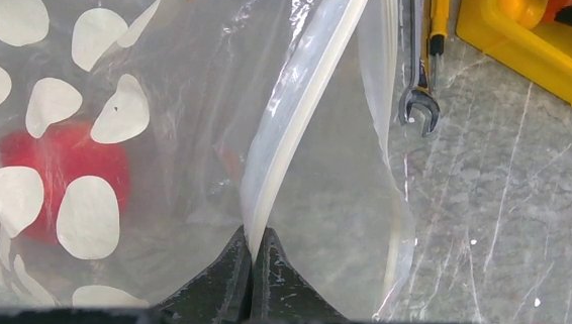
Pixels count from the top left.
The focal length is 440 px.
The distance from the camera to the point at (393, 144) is 43.6 cm.
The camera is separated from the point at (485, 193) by 47.2 cm.
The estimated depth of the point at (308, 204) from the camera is 38.6 cm.
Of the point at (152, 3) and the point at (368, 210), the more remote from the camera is the point at (368, 210).
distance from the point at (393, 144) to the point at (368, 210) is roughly 7.4 cm
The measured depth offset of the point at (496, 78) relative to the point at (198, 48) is 19.4 cm.
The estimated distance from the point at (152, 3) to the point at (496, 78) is 39.2 cm.
